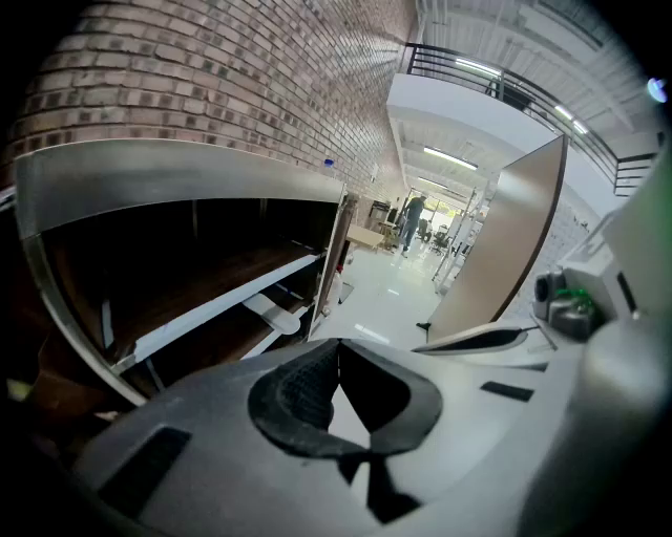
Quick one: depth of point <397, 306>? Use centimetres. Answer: 208.2 centimetres, roughly.
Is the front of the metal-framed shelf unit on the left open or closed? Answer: It is open, with its dark interior showing.
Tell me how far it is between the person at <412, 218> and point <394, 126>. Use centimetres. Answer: ~231.6 centimetres
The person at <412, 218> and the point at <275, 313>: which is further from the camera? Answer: I'd go with the person.
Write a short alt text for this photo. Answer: Fisheye view of a brick-walled indoor workspace
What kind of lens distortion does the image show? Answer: Wide-angle fisheye distortion
